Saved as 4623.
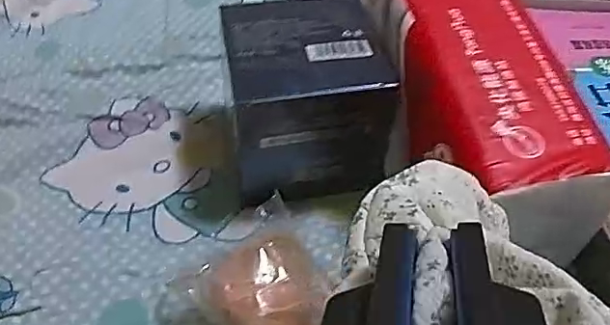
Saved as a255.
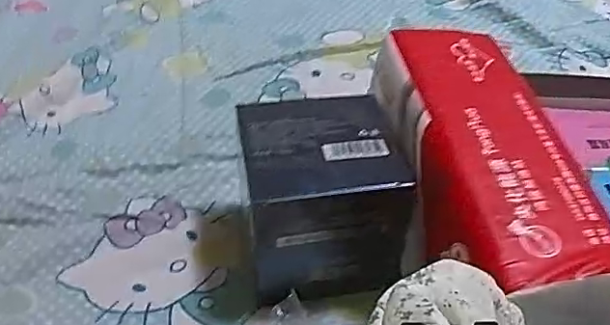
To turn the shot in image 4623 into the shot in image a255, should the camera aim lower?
no

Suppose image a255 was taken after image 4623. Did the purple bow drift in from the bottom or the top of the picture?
the top

